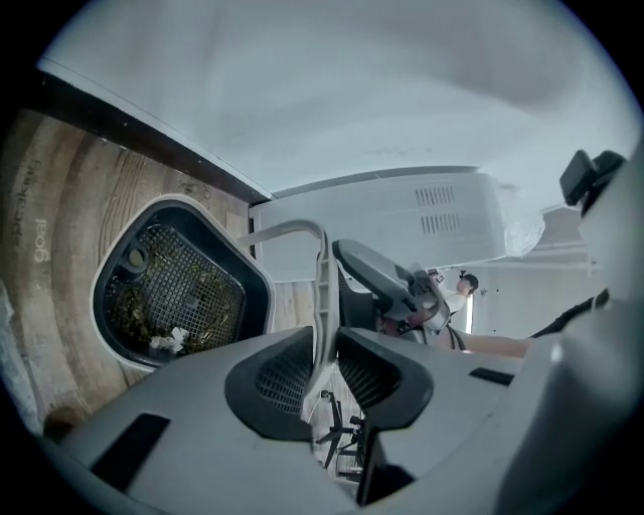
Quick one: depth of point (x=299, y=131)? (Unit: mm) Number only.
237

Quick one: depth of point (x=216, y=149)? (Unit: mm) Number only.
236

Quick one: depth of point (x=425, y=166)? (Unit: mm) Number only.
346

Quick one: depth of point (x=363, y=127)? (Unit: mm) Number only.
234

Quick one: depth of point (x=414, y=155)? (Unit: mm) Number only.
310

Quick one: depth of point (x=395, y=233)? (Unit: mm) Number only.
386

